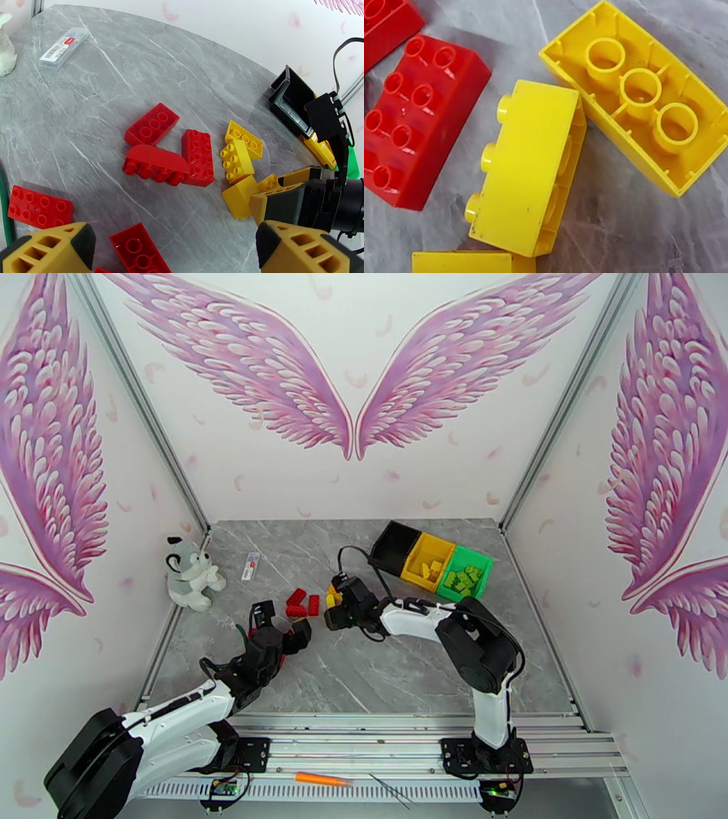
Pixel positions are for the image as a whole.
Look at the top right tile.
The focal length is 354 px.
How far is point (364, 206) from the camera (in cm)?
14.4
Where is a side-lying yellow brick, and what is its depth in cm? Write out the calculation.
Location: (528, 166)
Endpoints: (503, 248), (551, 84)
Size in the image = sqrt((551 - 503)^2 + (248 - 84)^2) = 171 px
True size: about 4.8 cm
Distance = focal length * true size / size in the image = 354 * 4.8 / 171 = 9.9 cm
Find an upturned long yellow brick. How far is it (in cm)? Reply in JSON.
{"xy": [641, 96], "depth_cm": 10.7}
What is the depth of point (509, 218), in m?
0.095
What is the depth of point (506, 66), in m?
0.139
